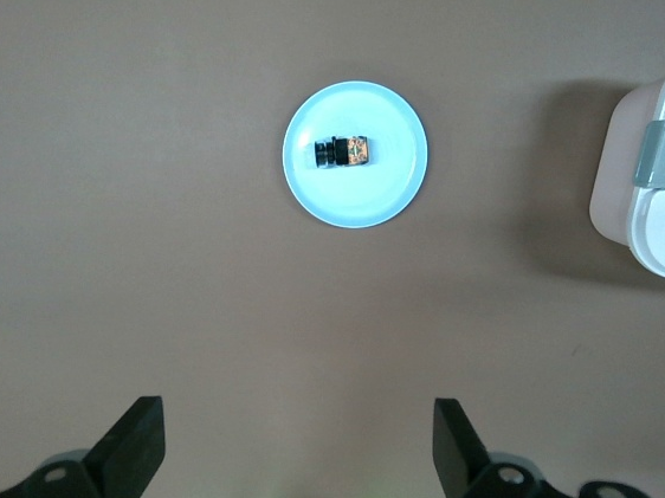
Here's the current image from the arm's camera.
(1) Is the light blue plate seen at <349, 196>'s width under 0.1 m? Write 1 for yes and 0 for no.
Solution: 0
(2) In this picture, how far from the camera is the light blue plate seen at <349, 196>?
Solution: Looks like 611 mm.
